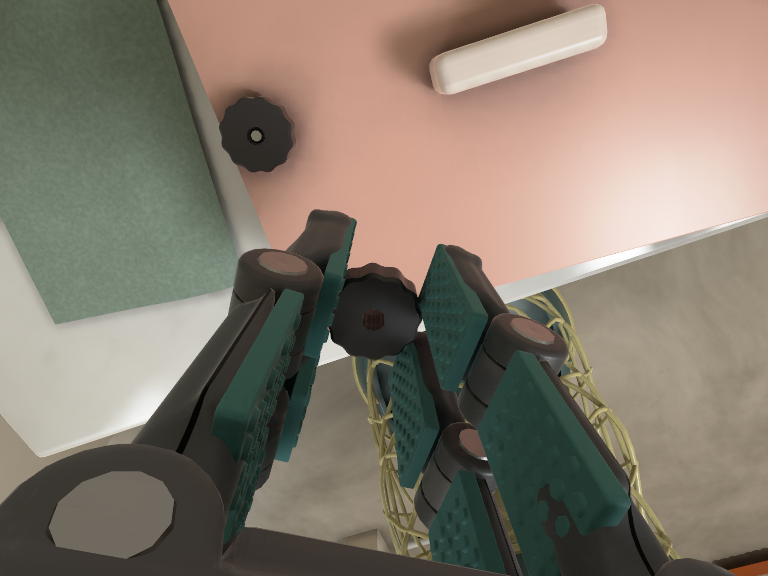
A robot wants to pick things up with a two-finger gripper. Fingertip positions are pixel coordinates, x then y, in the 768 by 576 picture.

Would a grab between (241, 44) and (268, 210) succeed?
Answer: Yes

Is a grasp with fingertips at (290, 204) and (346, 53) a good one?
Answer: No

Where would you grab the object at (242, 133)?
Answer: [[231, 68], [289, 190]]

